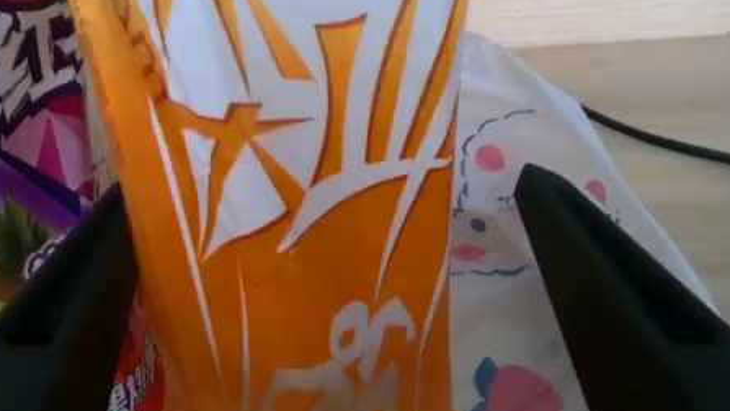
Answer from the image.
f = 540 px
the spot at 500,83 observed depth: 0.200 m
the spot at 508,393 depth: 0.163 m
front-most of the spot at 600,38, the spot at 4,186: the spot at 4,186
nearer of the spot at 520,300 and the spot at 0,128: the spot at 0,128
distance camera to the spot at 544,128: 0.191 m
